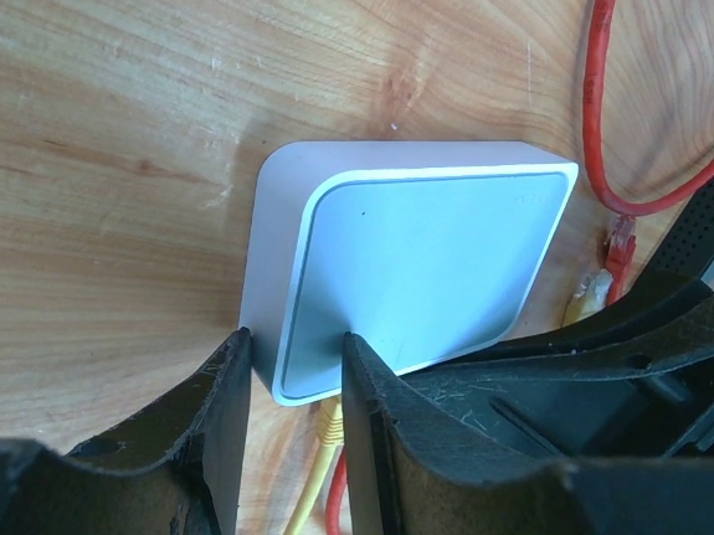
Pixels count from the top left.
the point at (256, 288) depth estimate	0.137 m
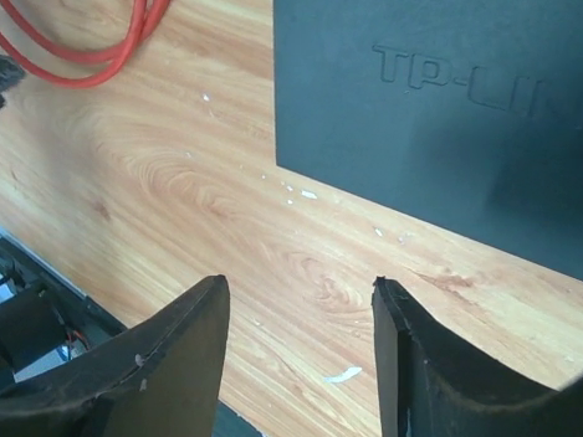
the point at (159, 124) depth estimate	0.296 m
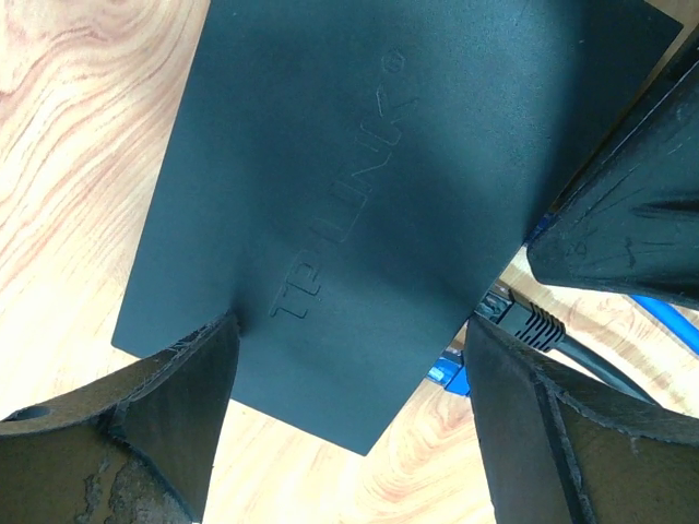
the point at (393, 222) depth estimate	0.130 m
